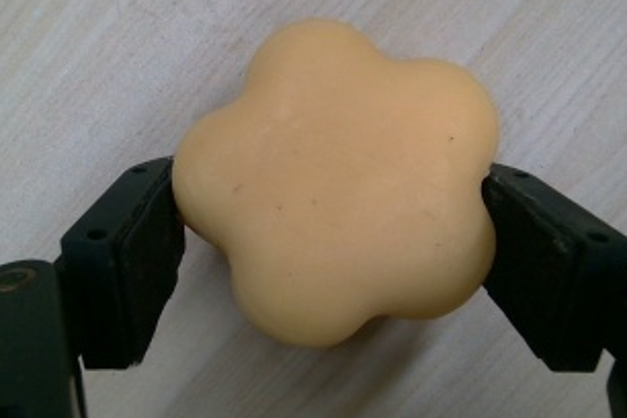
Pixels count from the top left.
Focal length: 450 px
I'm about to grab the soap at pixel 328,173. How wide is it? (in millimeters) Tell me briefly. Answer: Maybe 58mm.
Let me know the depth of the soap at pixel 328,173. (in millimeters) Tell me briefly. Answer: Close to 80mm.
